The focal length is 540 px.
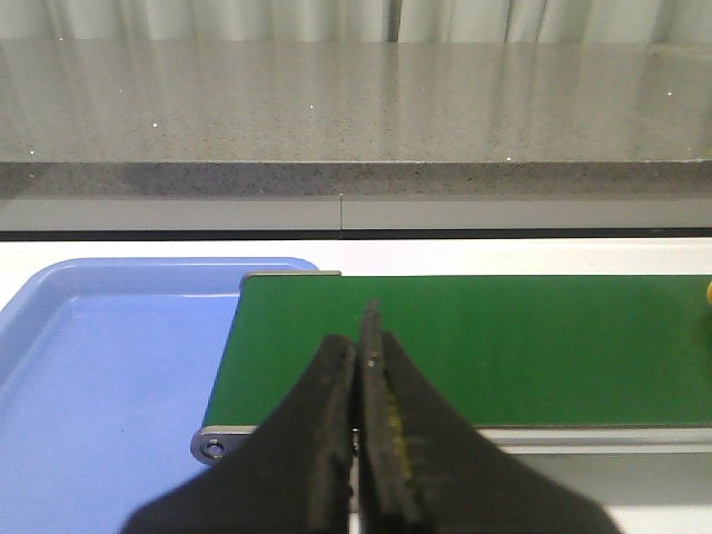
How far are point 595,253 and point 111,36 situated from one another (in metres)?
0.948

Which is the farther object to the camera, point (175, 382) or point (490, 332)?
point (175, 382)

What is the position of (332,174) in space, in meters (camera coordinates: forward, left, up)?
(0.576, 0.026, 0.072)

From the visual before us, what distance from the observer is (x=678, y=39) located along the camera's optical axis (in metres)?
1.093

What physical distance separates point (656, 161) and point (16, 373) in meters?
0.624

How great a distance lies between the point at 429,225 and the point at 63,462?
0.410 meters

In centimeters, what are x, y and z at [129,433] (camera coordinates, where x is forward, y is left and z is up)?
(37.9, 15.7, -13.2)

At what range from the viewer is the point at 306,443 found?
0.242 feet

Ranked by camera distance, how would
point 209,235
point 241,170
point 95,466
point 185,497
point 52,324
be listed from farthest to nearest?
1. point 209,235
2. point 241,170
3. point 52,324
4. point 95,466
5. point 185,497

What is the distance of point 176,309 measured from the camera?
498 mm

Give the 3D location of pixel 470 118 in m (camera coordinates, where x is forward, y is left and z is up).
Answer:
(0.694, -0.144, 0.157)

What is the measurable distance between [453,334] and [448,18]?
851mm

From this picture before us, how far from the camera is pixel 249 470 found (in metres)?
0.067

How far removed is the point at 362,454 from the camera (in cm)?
9.6

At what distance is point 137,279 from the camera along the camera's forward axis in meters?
0.511

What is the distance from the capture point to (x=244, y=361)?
0.351 m

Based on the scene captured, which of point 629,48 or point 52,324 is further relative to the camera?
point 629,48

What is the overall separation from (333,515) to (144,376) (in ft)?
1.313

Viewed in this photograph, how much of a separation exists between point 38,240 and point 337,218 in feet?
1.082

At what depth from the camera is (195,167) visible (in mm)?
566

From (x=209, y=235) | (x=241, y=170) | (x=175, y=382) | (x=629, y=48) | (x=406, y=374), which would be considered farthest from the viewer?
(x=629, y=48)

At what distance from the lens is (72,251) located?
1.918 ft

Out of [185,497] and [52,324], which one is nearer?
[185,497]
